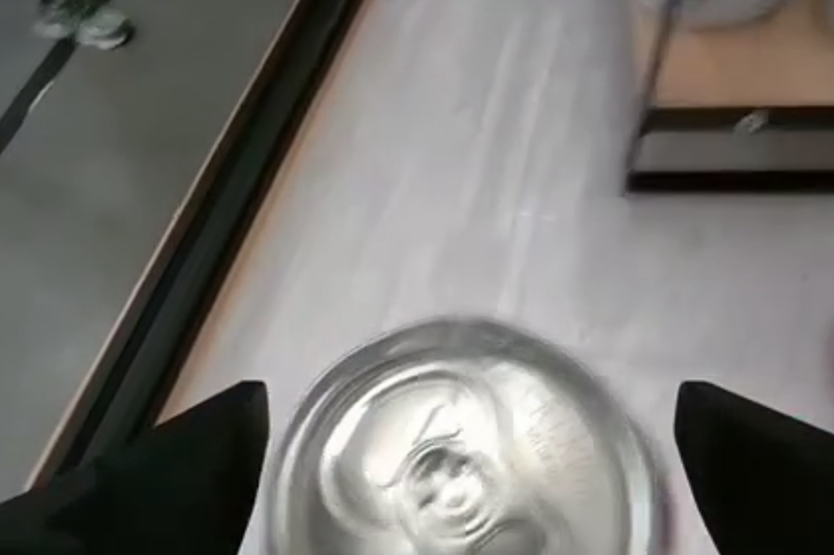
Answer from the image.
the silver can at (462,490) forward separation from the jaw tips along the gripper's pointing direction	2.9 inches.
wrist image vertical delta from the tool axis to the silver can at (462,490)	Down by 2.8 inches.
